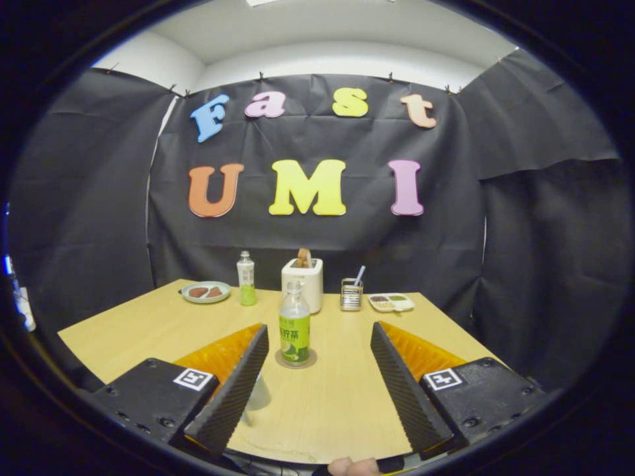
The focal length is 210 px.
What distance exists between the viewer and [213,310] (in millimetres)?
634

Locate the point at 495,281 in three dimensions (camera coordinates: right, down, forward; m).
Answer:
(0.850, 0.233, 0.731)

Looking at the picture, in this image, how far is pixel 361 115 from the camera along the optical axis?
92.4 cm

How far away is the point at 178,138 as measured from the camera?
0.960m

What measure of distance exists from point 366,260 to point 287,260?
352 mm

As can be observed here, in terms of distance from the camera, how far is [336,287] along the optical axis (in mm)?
935

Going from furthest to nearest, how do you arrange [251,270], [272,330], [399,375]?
[251,270] → [272,330] → [399,375]

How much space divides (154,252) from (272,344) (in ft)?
3.252

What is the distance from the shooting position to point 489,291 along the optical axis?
0.758 m

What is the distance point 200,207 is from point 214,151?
0.365 m

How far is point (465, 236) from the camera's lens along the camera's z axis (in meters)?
0.857

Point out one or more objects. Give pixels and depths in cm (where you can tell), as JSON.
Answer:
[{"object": "round coaster", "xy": [297, 365], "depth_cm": 37.3}, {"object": "metal holder", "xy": [351, 294], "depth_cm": 70.8}, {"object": "wooden table", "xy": [158, 330], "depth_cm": 42.4}, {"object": "small divided dish", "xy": [391, 302], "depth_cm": 70.8}, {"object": "white toaster", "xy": [307, 281], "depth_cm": 63.8}, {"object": "clear cup", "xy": [258, 393]}]

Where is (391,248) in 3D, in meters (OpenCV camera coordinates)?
(0.332, 0.055, 0.914)

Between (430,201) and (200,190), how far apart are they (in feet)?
3.751

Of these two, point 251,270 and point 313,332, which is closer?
point 313,332

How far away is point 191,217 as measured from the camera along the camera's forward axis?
956 mm

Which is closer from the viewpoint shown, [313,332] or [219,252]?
[313,332]

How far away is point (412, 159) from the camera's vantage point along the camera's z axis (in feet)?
2.936
